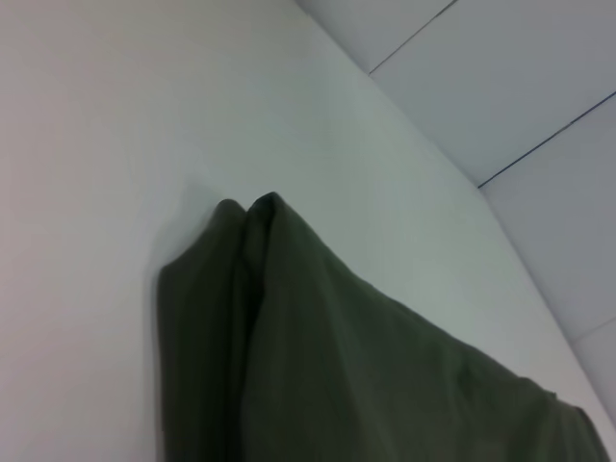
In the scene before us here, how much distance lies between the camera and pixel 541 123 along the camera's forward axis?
1.132 metres

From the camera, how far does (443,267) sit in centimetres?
63.6

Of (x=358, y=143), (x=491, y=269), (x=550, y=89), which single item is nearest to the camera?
(x=358, y=143)

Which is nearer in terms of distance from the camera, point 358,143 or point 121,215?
point 121,215

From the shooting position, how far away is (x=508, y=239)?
1.129 metres

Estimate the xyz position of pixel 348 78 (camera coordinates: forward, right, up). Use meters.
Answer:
(0.856, 0.068, 0.228)

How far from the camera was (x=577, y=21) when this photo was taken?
988 mm

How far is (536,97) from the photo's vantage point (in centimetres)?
108.6

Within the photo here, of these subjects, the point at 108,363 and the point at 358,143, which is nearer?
the point at 108,363

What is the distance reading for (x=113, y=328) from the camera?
0.719ft

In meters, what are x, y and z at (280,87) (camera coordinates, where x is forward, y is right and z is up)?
(0.569, -0.021, 0.143)

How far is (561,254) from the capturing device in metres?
1.047

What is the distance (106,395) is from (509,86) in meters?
1.015

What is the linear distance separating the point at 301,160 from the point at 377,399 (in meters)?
0.225

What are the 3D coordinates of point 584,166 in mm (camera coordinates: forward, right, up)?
(1088, 519, 125)

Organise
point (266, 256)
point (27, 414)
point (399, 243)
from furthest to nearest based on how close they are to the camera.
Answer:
point (399, 243) → point (266, 256) → point (27, 414)

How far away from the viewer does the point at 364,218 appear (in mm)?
528

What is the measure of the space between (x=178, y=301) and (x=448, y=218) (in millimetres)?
621

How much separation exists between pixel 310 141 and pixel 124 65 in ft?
0.720

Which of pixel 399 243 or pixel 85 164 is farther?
pixel 399 243

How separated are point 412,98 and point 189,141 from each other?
75.8cm

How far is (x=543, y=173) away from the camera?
1.143 m

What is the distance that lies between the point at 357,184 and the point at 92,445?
0.425m
